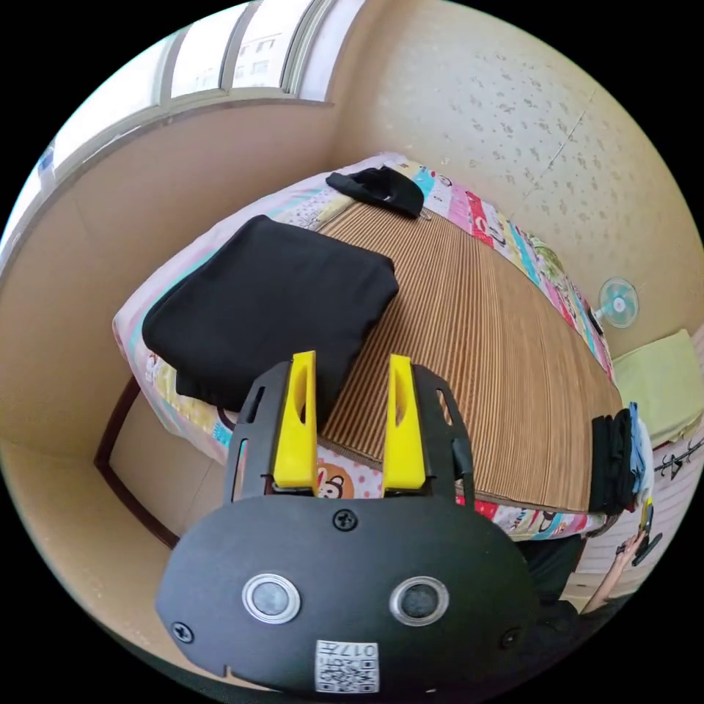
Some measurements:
Prompt: How far off is point <528, 459> from whoever took this picture?
Response: ~30.4 cm.

Prompt: Next: point <467, 299> or point <458, 377>, which is closer to the camera?
Response: Point <458, 377>.

Prompt: I want the one farther from the camera, point <416, 274> or point <348, 463>.
Response: Point <416, 274>.

Prompt: So how far away from us is point <356, 207> in this picture?
Response: ~48.7 cm.

Prompt: What distance separates point <364, 194> from the camera?
Response: ~48.3 cm.

